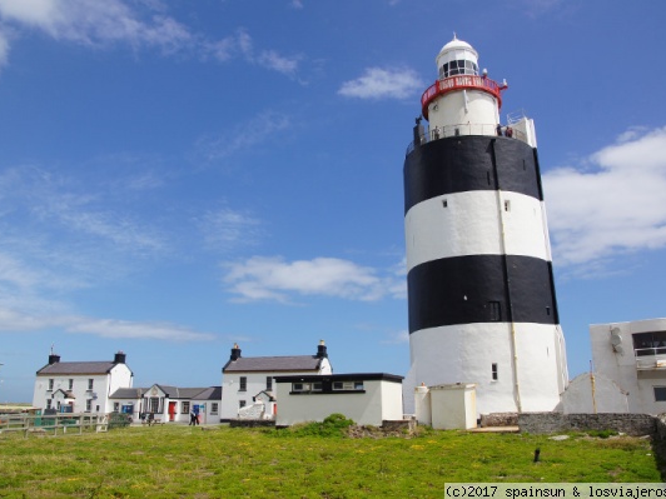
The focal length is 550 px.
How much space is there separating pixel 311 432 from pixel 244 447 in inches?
199

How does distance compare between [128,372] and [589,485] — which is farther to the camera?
[128,372]

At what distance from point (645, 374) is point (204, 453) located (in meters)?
22.9

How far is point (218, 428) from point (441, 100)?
25146 millimetres

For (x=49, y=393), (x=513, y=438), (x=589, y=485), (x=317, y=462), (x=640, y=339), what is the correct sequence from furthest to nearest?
1. (x=49, y=393)
2. (x=640, y=339)
3. (x=513, y=438)
4. (x=317, y=462)
5. (x=589, y=485)

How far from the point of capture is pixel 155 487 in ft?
42.6

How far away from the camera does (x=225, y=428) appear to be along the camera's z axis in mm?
33241

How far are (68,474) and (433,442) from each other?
13.0 meters

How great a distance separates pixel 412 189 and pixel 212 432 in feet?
60.3

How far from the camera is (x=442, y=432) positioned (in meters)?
25.5

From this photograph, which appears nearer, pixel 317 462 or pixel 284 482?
pixel 284 482

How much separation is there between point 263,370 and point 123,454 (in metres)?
32.9

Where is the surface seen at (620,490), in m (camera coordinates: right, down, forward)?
(5.92, 4.98, 11.37)

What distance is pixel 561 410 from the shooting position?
29.2 m

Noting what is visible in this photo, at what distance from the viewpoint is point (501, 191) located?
31.4 metres

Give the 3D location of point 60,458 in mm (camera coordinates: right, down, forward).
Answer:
(-8746, 6714, 17511)

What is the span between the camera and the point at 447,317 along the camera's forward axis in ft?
99.3

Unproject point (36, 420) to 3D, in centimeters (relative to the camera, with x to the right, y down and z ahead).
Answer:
(-1704, 987, 3136)

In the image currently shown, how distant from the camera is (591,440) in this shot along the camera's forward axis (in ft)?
65.9

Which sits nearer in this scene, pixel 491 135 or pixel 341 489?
pixel 341 489

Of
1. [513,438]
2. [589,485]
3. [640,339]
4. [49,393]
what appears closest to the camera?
[589,485]

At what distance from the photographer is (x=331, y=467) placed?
1567cm

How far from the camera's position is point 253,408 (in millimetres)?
35476
